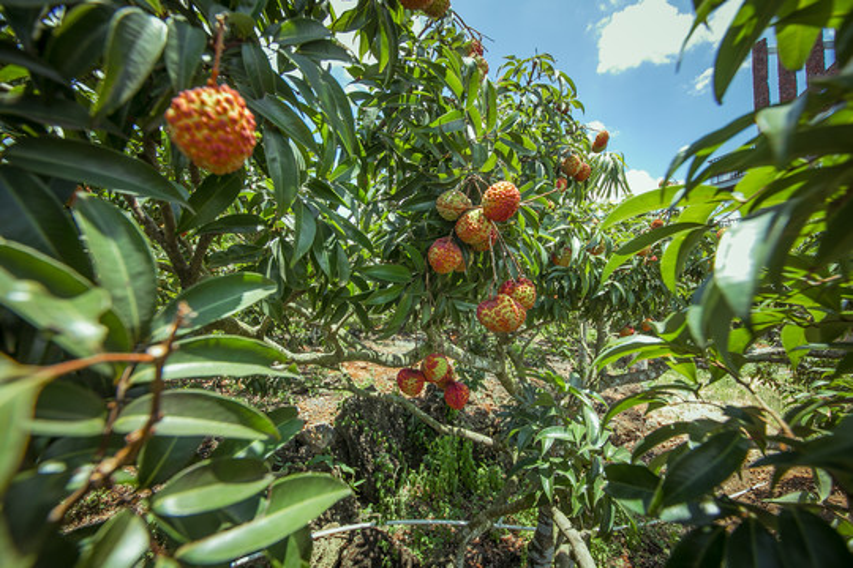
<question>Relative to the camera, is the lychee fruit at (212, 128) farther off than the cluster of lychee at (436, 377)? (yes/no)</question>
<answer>No</answer>
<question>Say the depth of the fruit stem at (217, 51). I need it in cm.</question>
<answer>Its depth is about 15.0cm.</answer>
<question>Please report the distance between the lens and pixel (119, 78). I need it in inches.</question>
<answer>That's 5.3in.</answer>
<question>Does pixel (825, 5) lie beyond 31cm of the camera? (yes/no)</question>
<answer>No</answer>
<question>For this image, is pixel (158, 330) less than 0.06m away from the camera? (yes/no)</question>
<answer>No</answer>
